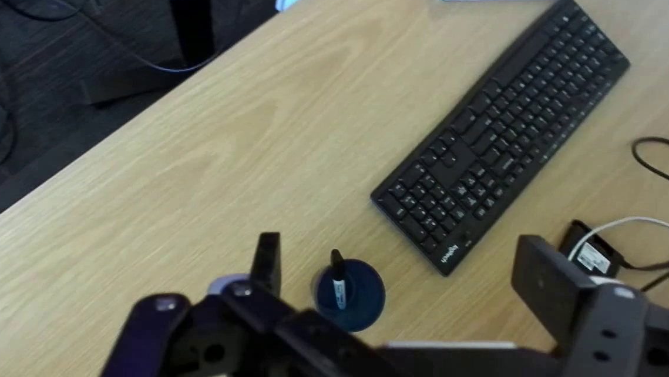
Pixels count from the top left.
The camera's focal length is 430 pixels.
How far back from the lens is the spot at pixel (264, 279)? Give it in centimeters. Return JSON.
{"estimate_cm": 12.3}

What's the range from the camera to the spot at pixel (639, 299)? Give it in centimeters. Return JSON.
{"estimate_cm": 11.5}

Say whether the spot at pixel (427, 90) sits closer to the lens than the marker at (339, 283) does. Return JSON.
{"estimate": false}

depth from camera for the spot at pixel (77, 94)
Give it in centimeters. Return JSON.
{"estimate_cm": 116.8}

What's the depth to the spot at pixel (406, 54)? Give it in centimeters. Return JSON.
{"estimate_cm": 59.6}

Can you measure the marker at (339, 283) to the spot at pixel (264, 279)? Give it in centimeters. Return JSON.
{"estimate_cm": 35.5}

If you stretched a string from the spot at pixel (77, 94) straight to the spot at pixel (406, 54), how long would it be? Give it in centimeters. Return JSON.
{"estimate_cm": 99.0}

So how far away from us is the spot at pixel (79, 294) in this picture? Give it in centimeters. Return JSON.
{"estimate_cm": 45.9}

